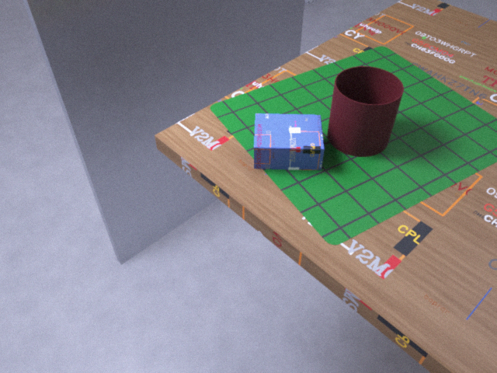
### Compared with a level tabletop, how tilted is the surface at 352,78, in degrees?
90

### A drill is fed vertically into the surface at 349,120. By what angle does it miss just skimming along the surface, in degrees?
0

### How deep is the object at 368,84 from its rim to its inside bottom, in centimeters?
8.1

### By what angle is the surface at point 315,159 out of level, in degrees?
90

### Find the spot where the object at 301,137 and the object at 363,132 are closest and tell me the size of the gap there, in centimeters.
1.3

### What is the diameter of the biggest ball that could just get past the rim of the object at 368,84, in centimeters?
8.4

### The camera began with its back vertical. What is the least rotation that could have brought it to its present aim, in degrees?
46

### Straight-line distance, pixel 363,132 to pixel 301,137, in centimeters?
7.9

